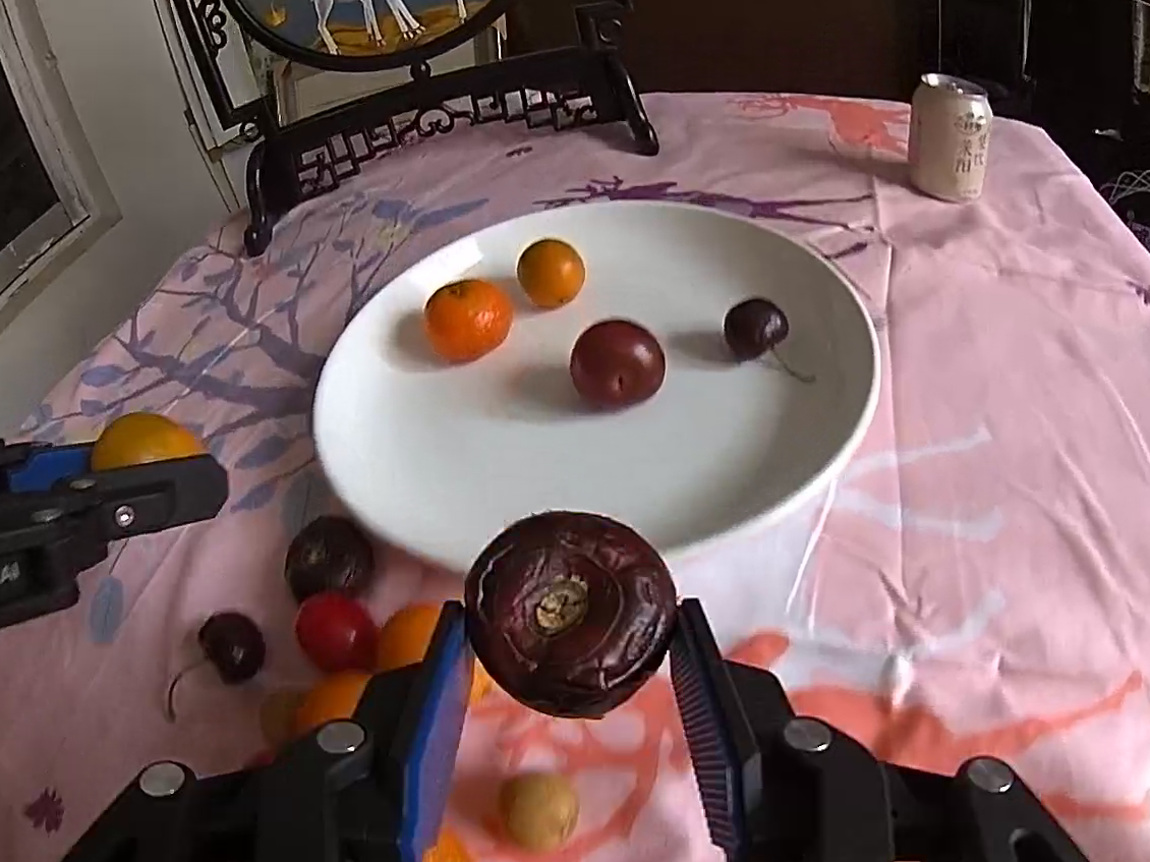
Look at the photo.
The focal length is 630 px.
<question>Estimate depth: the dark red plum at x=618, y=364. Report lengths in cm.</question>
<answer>25.4 cm</answer>
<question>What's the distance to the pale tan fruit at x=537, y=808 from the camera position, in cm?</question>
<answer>15.7 cm</answer>
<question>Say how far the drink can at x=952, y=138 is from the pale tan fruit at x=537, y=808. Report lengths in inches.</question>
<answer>18.5 in</answer>
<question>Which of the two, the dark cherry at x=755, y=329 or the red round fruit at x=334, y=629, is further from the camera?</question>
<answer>the dark cherry</answer>
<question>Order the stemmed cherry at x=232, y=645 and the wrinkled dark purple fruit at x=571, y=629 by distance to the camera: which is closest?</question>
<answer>the wrinkled dark purple fruit</answer>
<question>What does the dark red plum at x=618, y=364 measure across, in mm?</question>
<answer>40 mm</answer>
